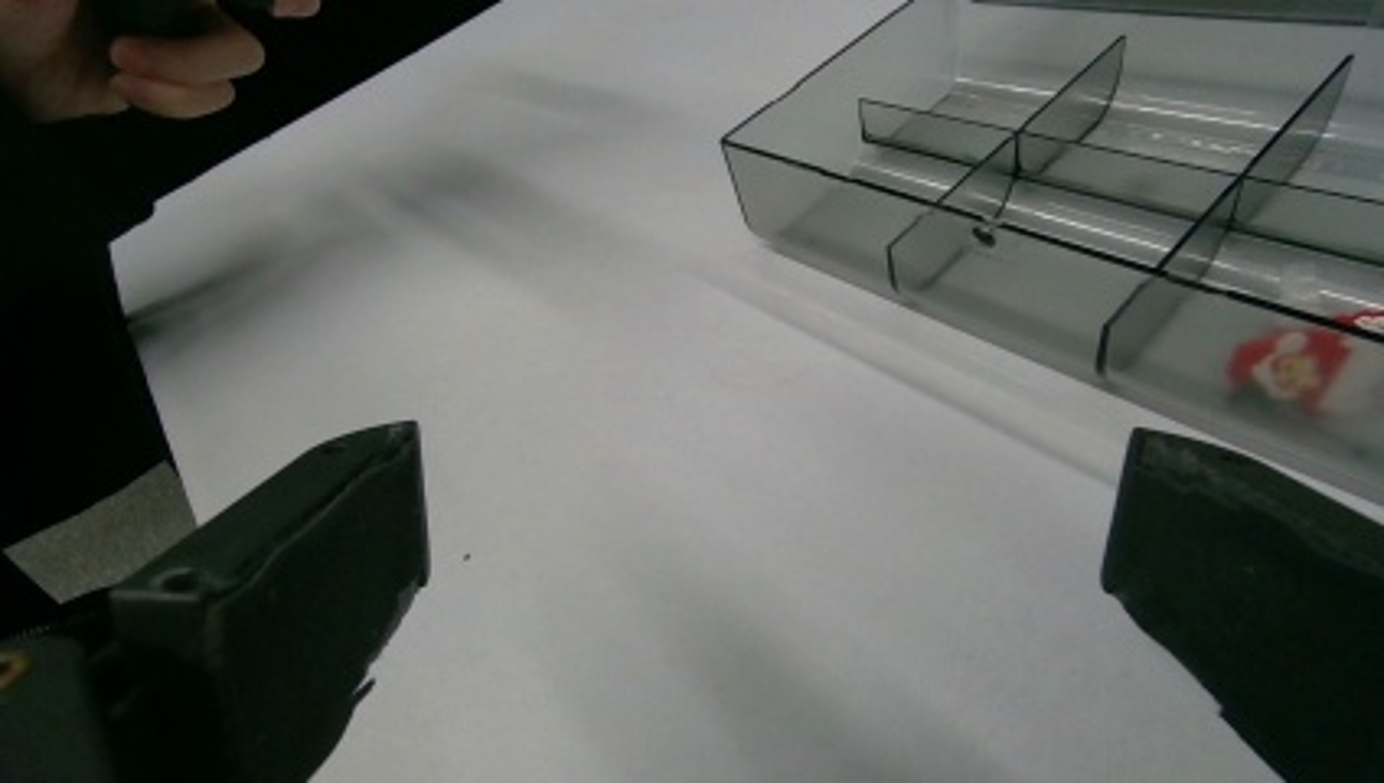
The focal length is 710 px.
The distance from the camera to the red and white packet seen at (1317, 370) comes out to 4.9 inches.
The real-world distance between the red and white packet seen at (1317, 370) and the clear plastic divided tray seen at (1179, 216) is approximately 3.3 inches.
